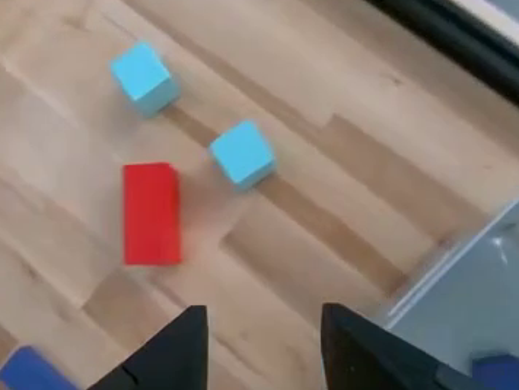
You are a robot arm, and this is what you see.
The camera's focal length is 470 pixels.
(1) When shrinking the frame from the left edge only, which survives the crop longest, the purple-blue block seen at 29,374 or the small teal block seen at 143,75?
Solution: The small teal block.
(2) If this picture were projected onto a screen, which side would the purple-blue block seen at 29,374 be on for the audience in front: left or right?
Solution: Left.
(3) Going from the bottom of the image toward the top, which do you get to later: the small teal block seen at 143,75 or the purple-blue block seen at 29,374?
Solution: The small teal block.
